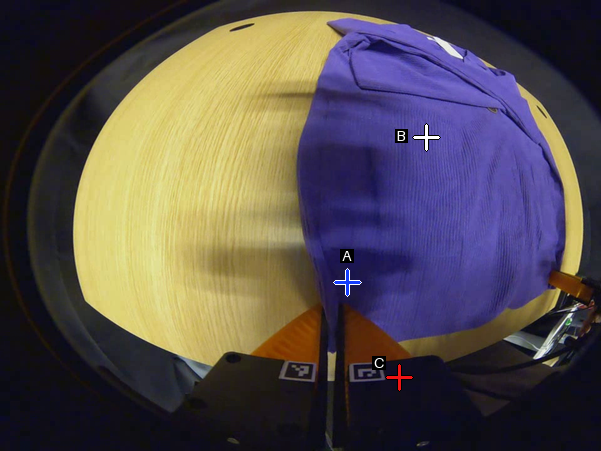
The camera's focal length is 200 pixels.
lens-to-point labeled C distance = 4.7 cm
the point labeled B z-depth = 12.2 cm
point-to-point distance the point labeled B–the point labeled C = 17.7 cm
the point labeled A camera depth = 13.2 cm
